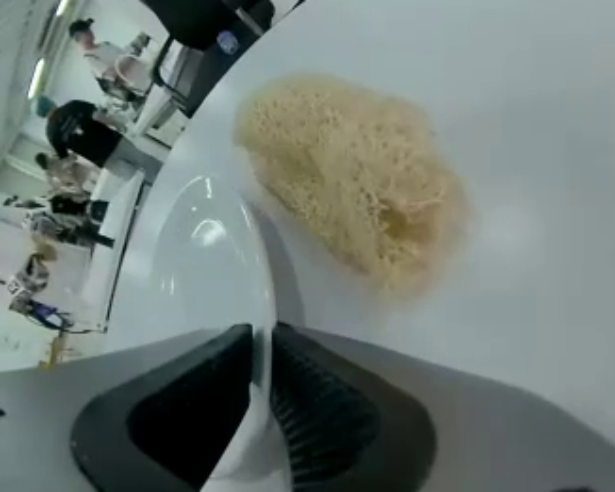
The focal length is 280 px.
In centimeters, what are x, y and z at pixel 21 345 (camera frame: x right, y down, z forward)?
(-448.8, 192.7, 327.6)

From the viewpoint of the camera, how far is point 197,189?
0.189 metres

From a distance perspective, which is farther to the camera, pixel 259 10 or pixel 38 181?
pixel 38 181

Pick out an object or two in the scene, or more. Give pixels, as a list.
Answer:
- plate (197, 242)

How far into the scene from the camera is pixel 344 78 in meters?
0.153

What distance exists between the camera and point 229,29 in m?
1.032

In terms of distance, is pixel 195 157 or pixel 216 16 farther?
pixel 216 16

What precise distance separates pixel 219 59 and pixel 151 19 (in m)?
1.013

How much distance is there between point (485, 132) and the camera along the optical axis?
0.099 metres

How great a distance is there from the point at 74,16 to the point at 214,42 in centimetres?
446.5

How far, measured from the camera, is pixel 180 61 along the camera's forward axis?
56.63 inches

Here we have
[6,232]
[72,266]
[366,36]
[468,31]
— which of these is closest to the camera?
[468,31]

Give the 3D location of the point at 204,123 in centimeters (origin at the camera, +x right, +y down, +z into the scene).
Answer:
(-10.4, -12.4, 25.7)

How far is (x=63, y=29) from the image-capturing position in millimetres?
2751

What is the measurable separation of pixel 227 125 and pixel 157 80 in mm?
1089

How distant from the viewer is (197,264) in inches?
7.85

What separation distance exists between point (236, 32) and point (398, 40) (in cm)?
118.1

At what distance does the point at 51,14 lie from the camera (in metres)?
2.325
